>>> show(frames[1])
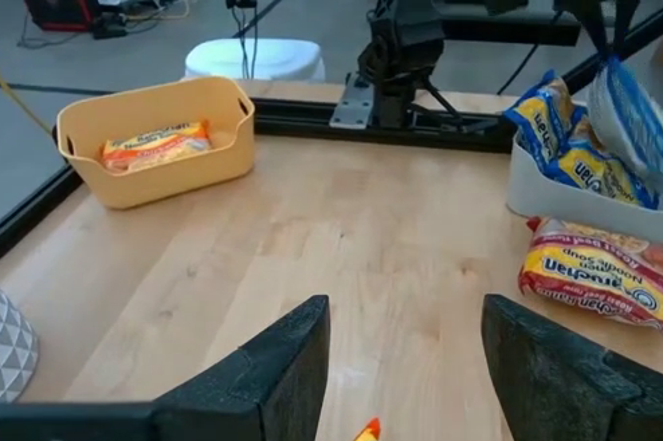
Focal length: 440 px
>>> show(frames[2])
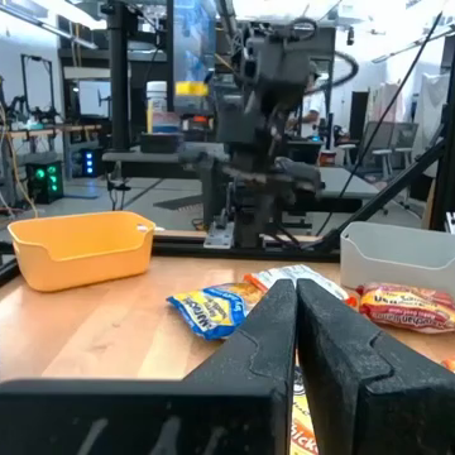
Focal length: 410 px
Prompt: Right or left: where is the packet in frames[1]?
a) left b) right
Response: b

